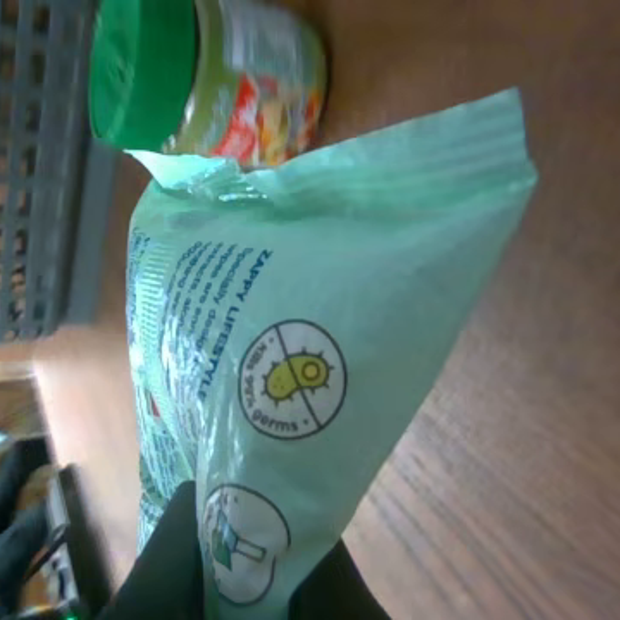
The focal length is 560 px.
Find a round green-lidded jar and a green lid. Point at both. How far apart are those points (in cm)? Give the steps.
Round green-lidded jar: pixel (205, 66), depth ≈ 20.3 cm
Green lid: pixel (145, 35), depth ≈ 19.3 cm
Difference in the image plane ≈ 2.1 cm
Depth difference = 20.3 - 19.3 = 1.0 cm
Straight-line distance = √(difference in the image plane² + depth difference²) = √(2.1² + 1.0²) = 2.3 cm
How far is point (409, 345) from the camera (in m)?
0.07
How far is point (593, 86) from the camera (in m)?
0.14
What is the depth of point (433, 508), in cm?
18.1
